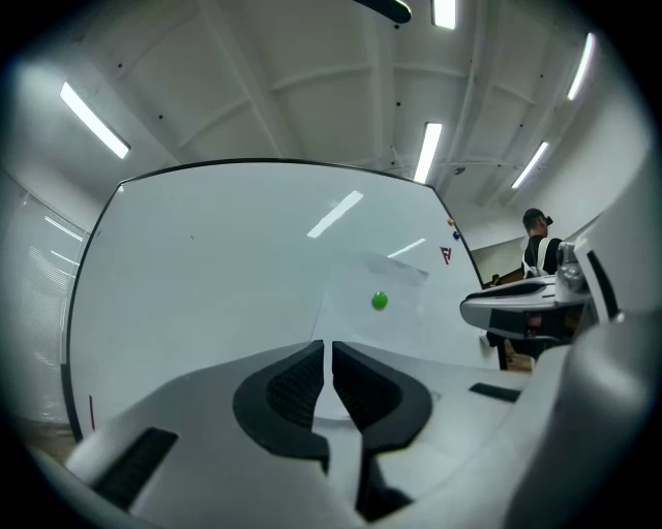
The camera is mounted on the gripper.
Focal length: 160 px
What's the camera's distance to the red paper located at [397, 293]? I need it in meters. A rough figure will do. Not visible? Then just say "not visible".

not visible

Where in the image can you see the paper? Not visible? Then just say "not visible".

[357, 325]

